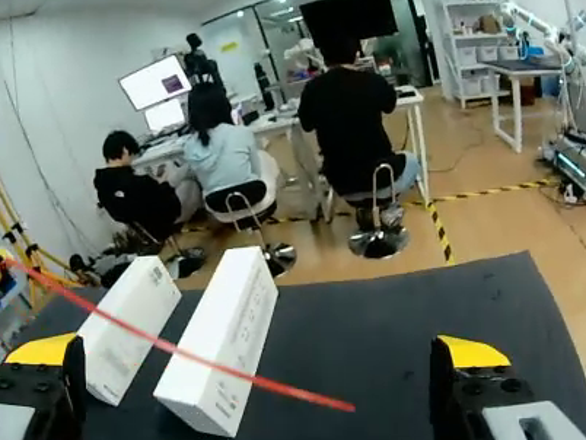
> camera to the spot at [257, 5] distance pls
A: 3.35 m
B: 4.74 m
B: 4.74 m
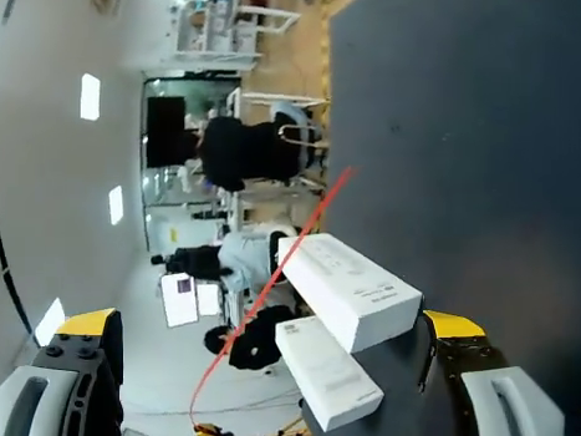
> camera to the spot at [269, 33] distance pls
A: 3.21 m
B: 5.62 m
C: 1.83 m
A: 3.21 m
